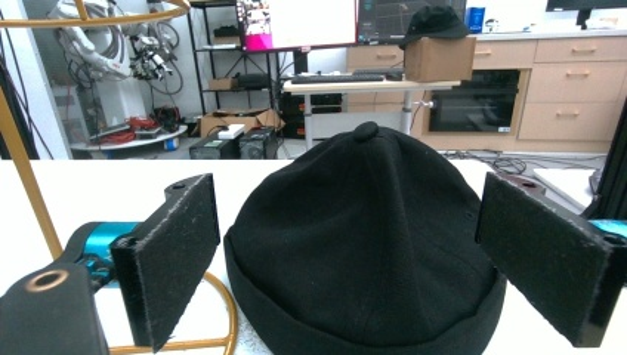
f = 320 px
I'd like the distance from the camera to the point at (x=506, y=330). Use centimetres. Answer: About 19.3 cm.
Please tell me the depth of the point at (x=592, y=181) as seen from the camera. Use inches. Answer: About 71.0 in.
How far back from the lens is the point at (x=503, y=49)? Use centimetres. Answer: About 233.3 cm.
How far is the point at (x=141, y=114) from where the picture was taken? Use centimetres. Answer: About 300.8 cm.
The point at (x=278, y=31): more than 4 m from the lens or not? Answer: No.
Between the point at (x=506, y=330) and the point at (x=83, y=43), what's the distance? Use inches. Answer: About 117.9 in.
